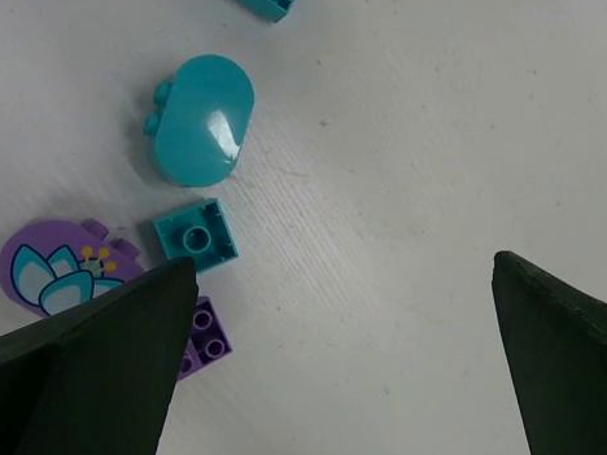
Seen from the camera, which direction should I sweep my arm to get from the purple lego near column 57, row 265 over to the teal oval lego near column 196, row 128: right or left?
a: right
b: left

a

If detections are sorted by top-left-origin y in ascending order, which comes first, the teal oval lego near column 196, row 128 or the purple lego near column 57, row 265?
a: the purple lego
b: the teal oval lego

b

Would the purple lego near column 57, row 265 survive a crop that discards the right half of the image?
a: yes
b: no

a

